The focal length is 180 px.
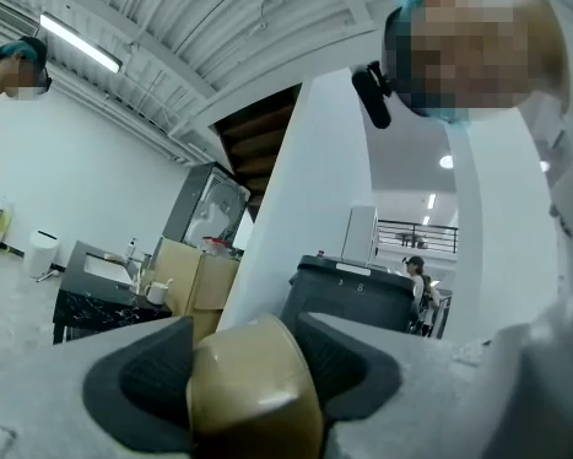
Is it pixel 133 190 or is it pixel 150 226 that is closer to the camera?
pixel 133 190

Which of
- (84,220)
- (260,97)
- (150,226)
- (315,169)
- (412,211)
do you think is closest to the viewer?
(315,169)

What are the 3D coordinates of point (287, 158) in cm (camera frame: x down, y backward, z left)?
(-41.0, -105.4, -1.6)

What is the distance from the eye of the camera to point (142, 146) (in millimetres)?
2401

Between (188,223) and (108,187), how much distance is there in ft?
6.732

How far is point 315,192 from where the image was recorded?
1.349 m

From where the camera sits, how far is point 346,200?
80.32 inches

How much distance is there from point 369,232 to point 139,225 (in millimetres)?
3397

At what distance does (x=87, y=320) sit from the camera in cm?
41.2

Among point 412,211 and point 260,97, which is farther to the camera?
point 412,211

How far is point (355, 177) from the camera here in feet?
7.629

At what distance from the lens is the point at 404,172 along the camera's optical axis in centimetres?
408.8

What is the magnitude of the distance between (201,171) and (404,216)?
5.475 metres

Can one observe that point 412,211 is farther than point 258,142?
Yes

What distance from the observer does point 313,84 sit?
128.2 cm

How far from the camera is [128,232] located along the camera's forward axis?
2.341m

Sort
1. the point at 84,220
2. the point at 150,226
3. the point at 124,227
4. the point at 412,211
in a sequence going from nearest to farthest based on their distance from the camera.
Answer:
the point at 84,220
the point at 124,227
the point at 150,226
the point at 412,211

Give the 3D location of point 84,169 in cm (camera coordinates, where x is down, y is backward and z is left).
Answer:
(-91.7, -166.1, 290.6)

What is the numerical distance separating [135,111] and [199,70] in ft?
5.553

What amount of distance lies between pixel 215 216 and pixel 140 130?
2.237m

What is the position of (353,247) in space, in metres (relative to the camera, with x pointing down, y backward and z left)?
(0.195, -2.071, -0.751)

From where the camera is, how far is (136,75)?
4.860 ft

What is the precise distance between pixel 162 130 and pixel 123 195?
135.9 centimetres
